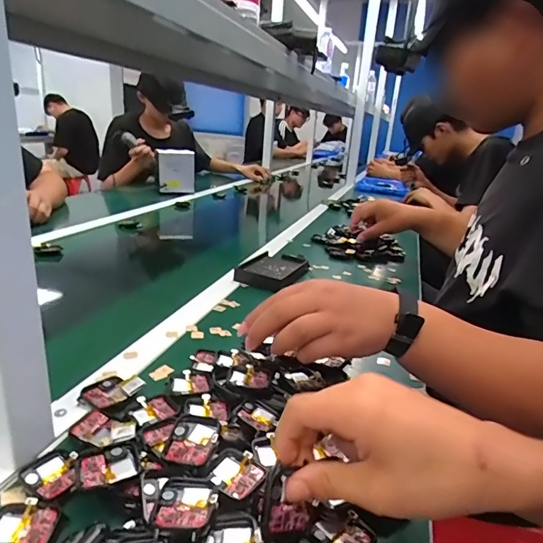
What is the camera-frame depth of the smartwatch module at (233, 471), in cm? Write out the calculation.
Edges: (218, 456), (254, 491)
Real size across the view ~ 3.7 cm
Size in pixels = sqrt((254 - 218)**2 + (491 - 456)**2) = 50 px
Focal length ~ 430 px
Depth = focal length * real size / size in pixels = 430 * 3.7 / 50 = 31.8 cm
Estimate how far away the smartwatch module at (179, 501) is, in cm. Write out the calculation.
Edges: (155, 504), (217, 504)
Real size across the view ~ 4.0 cm
Size in pixels = 217 - 155 = 62 px
Depth = focal length * real size / size in pixels = 430 * 4.0 / 62 = 27.7 cm
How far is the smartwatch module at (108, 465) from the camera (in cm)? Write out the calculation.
Edges: (77, 474), (138, 459)
Real size across the view ~ 4.5 cm
Size in pixels = sqrt((138 - 77)**2 + (474 - 459)**2) = 63 px
Depth = focal length * real size / size in pixels = 430 * 4.5 / 63 = 30.7 cm
